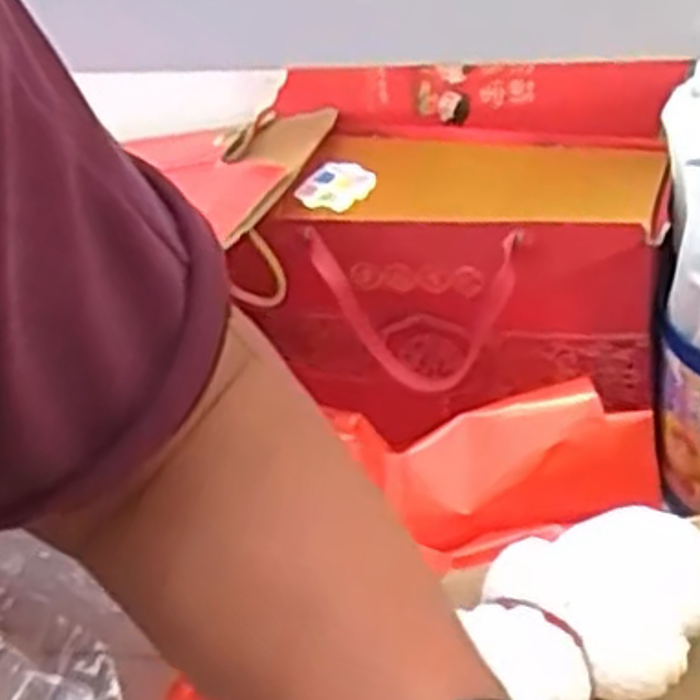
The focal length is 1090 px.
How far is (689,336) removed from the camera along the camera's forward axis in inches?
27.68

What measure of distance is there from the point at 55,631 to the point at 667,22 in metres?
0.573

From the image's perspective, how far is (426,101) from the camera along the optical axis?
2.772ft

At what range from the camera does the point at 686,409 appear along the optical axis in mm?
742

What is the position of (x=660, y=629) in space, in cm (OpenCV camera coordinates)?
(14.5, 13.1, 49.5)

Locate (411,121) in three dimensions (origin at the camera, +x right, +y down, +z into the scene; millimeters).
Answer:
(49, -179, 850)

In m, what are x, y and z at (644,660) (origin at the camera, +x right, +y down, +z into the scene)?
(0.135, 0.143, 0.488)

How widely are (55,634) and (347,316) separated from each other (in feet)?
0.984

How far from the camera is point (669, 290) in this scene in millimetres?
722

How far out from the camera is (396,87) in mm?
851

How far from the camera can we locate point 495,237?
0.727 meters

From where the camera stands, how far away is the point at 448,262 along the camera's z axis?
2.477 ft

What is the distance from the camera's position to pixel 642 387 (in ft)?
2.520

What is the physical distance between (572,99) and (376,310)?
0.745 feet

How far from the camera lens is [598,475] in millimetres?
713
